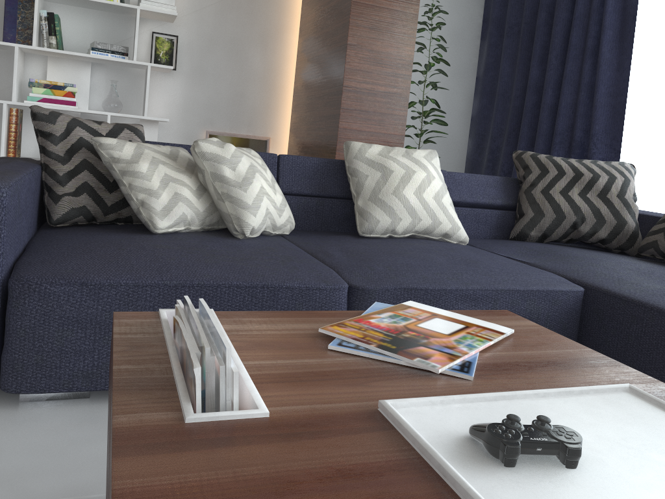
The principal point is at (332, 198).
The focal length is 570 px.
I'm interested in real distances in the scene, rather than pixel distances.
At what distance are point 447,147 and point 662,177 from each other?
75.5 inches

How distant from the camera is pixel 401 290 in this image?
62.7 inches

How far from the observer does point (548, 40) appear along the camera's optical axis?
421 centimetres

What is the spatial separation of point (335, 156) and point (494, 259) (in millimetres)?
1603

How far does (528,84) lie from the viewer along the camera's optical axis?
4.27 metres

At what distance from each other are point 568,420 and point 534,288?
1.09 metres

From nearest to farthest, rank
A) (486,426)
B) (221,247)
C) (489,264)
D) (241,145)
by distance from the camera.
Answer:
(486,426) < (221,247) < (489,264) < (241,145)

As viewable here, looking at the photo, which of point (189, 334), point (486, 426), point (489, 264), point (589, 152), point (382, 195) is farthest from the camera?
point (589, 152)

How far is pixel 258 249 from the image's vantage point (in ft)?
5.93

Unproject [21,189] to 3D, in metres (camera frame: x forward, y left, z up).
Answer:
(1.47, 0.80, 0.02)

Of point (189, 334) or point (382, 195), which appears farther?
point (382, 195)

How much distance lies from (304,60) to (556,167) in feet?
6.97

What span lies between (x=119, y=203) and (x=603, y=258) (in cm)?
178

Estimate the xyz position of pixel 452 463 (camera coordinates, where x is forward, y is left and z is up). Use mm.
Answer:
(576, -120, -266)

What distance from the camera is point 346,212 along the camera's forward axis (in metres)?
2.46

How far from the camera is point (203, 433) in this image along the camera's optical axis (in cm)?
59

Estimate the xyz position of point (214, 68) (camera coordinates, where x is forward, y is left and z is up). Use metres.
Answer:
(4.31, 0.89, 0.97)

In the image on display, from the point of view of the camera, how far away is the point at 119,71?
13.4 ft

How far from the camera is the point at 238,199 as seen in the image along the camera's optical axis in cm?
193

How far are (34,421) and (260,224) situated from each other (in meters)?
0.91

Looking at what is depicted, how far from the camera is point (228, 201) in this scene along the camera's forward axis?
1.93m

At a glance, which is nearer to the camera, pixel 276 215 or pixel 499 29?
pixel 276 215

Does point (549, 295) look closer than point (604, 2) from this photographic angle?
Yes
